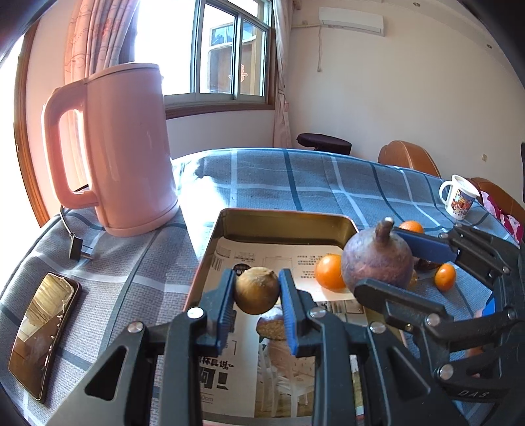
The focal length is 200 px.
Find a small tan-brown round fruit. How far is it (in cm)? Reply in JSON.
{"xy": [254, 295], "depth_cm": 10.0}
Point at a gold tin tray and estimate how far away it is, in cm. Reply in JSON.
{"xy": [282, 218], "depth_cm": 22.2}
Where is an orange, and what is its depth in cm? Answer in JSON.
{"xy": [329, 272], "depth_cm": 17.0}
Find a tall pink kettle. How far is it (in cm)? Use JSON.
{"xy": [131, 147], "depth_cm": 20.1}
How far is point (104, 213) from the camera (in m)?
0.219
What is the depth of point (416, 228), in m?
0.214
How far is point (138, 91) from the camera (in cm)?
17.1
